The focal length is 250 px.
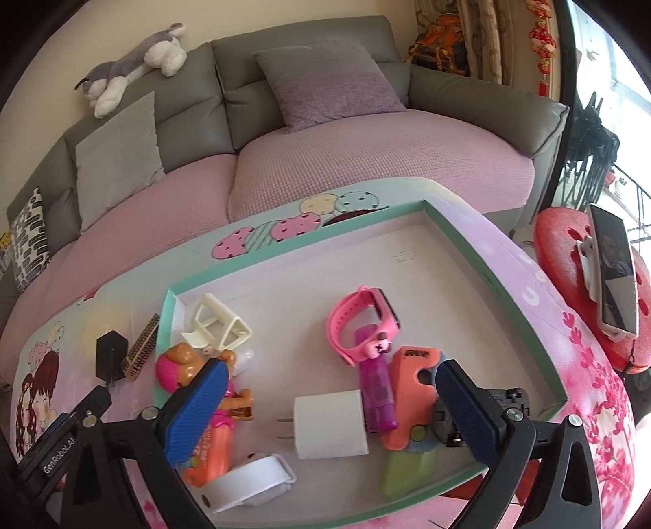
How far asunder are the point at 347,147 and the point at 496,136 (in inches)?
18.05

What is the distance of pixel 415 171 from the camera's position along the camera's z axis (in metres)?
0.420

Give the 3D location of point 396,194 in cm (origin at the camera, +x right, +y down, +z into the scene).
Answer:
(9.0, -12.5, 31.4)

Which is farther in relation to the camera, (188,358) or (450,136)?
(450,136)

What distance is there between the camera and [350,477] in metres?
0.129

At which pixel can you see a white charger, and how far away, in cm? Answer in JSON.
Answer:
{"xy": [332, 423], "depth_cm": 13.1}

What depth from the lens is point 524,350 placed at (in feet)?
0.477

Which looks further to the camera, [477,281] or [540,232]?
[540,232]

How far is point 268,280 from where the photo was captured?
24.4 centimetres

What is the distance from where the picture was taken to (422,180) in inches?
13.76

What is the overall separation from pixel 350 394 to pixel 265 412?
2.80 inches

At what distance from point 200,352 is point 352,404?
13.1cm

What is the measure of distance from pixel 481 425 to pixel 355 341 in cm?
12.2

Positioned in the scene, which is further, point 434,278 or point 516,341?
point 434,278

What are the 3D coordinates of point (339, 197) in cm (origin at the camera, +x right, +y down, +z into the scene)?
(1.3, -12.5, 33.2)

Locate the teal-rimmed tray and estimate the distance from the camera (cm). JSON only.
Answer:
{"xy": [484, 269], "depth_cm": 18.0}

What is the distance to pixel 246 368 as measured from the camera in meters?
0.187

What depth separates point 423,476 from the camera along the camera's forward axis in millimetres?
113

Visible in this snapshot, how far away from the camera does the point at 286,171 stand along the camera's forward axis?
43.3 centimetres
